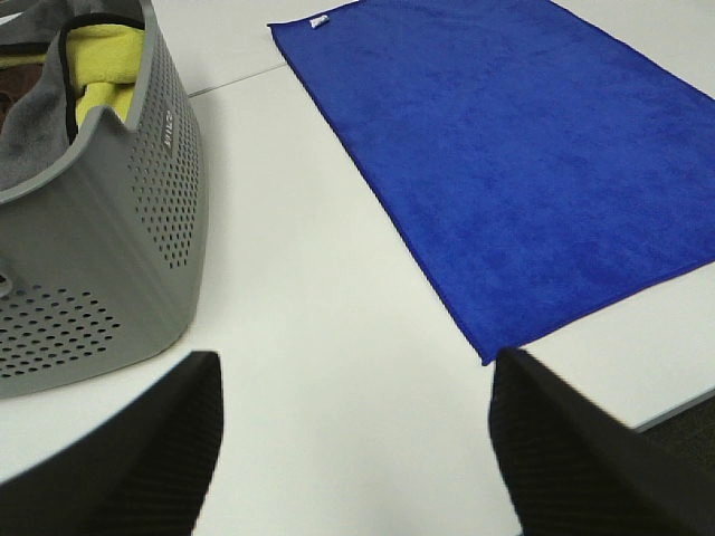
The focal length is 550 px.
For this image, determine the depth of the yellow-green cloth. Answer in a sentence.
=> Its depth is about 19.7 inches.
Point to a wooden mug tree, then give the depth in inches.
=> I can't answer that: there isn't a wooden mug tree in the photo.
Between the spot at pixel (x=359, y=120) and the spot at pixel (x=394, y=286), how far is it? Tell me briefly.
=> Estimated: 9.3 inches.
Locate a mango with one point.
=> I don't see the mango anywhere in the frame.
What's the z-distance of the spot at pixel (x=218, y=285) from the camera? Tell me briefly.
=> Roughly 19.2 inches from the viewpoint.
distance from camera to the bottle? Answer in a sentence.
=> This photo doesn't show any bottle.
